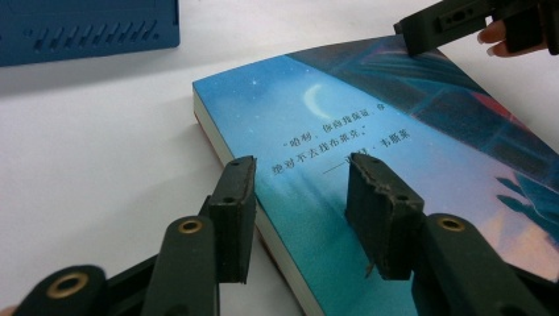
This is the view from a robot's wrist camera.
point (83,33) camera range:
0.15 m
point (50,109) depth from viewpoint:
0.14 m
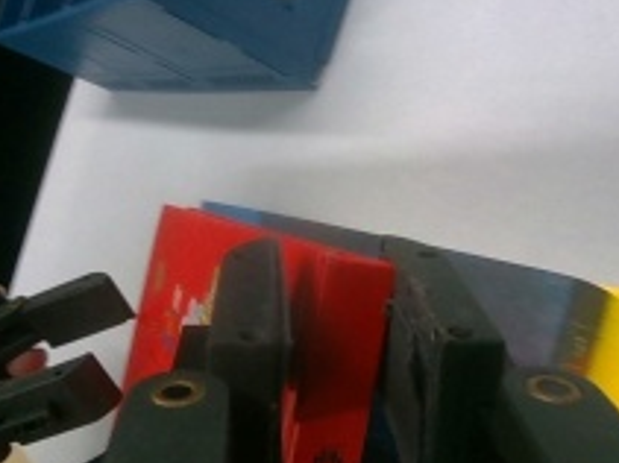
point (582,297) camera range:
0.14 m
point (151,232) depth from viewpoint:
0.36 m
